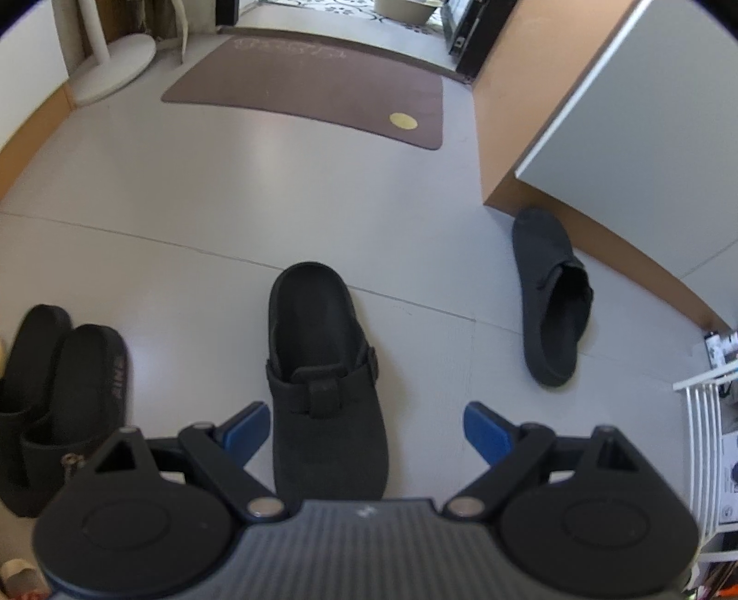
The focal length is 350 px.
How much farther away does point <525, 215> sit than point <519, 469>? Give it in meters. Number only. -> 0.410
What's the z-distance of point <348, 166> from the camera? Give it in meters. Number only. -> 0.486
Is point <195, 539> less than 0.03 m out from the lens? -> no
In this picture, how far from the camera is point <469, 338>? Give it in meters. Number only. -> 0.426
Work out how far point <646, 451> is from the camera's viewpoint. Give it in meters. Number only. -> 0.436
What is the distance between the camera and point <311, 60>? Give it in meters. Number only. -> 0.596
